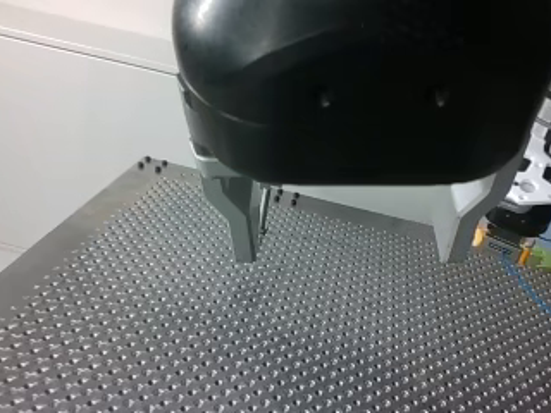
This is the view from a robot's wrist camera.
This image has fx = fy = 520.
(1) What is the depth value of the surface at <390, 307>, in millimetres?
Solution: 677 millimetres
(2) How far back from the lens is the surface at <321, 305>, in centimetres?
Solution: 65.7 centimetres
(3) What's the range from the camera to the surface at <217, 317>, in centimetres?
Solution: 60.8 centimetres
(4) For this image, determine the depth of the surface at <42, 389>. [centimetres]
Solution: 48.5 centimetres
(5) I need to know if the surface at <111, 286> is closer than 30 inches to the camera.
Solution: Yes
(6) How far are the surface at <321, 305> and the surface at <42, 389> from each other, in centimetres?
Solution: 32.1 centimetres
